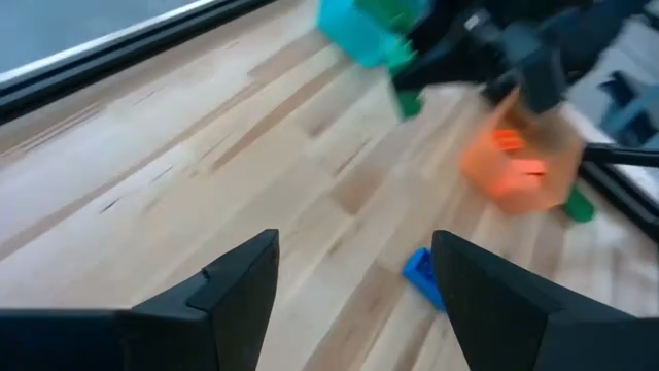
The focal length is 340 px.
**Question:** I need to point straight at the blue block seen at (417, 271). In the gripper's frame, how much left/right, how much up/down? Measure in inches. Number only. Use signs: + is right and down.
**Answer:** (+3.0, +5.5)

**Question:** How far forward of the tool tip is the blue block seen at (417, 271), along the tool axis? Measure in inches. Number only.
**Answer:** 7.6

